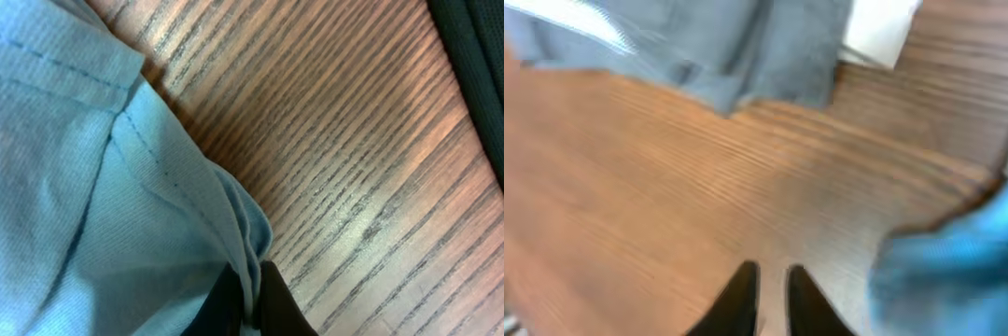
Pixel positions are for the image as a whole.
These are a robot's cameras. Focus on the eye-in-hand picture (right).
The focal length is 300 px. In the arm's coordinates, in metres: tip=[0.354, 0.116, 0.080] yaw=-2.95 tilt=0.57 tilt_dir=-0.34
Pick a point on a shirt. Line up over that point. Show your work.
Shirt: pixel (980, 261)
Going straight down, the gripper lands at: (849, 205)
Offset right in the picture ≈ 0.064 m
Offset up in the picture ≈ -0.016 m
Picture right, in the arm's axes = (cos(yaw), sin(yaw)) = (cos(-2.95), sin(-2.95)) = (-0.982, -0.190)
Picture up, in the arm's axes = (-sin(yaw), cos(yaw)) = (0.190, -0.982)
Move = offset right * picture right + offset up * picture up = 0.064 * (-0.982, -0.190) + (-0.016) * (0.190, -0.982) = (-0.066, 0.004) m
New position = tip + move = (0.354, 0.116) + (-0.066, 0.004) = (0.288, 0.120) m
Length of the move = sqrt((-0.066)^2 + 0.004^2) = 0.066 m
Already lined up (within 0.02 m)? 0.066 >= 0.02, so no
